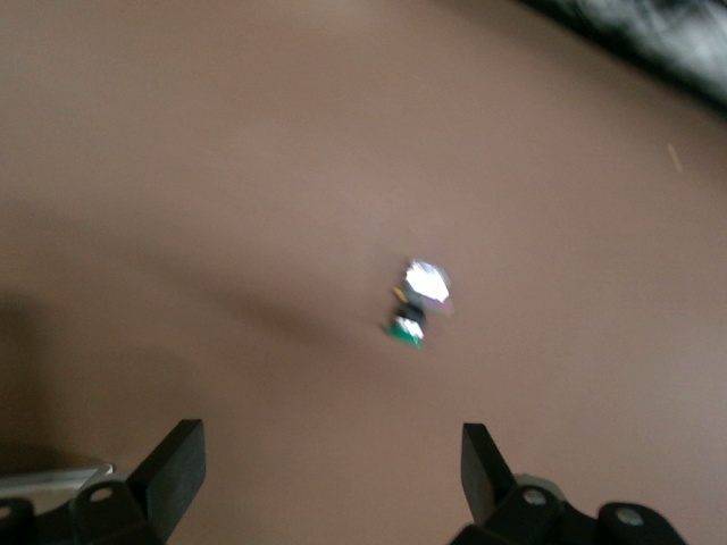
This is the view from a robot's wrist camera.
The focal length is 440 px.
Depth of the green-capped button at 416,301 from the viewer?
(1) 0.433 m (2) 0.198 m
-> 1
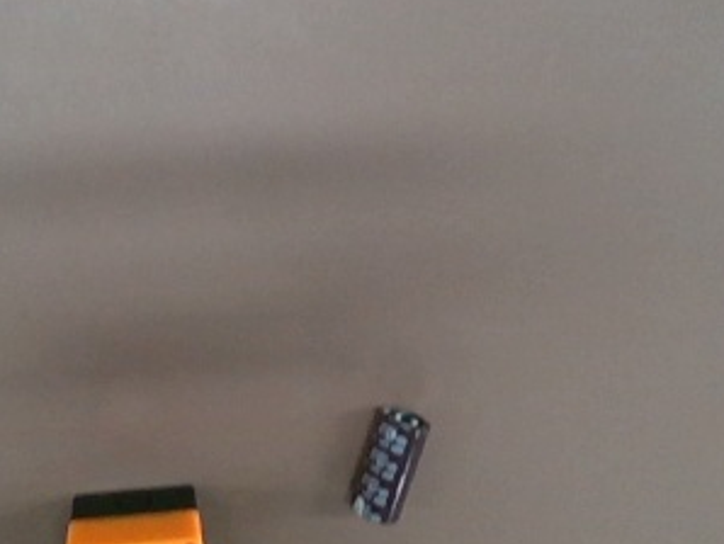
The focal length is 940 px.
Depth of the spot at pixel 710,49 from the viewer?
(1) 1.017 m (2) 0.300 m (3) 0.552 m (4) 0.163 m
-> 3
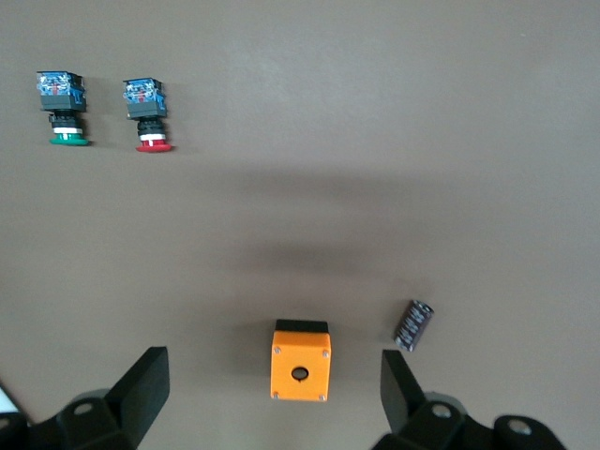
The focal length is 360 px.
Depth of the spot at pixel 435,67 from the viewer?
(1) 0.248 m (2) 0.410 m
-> 2
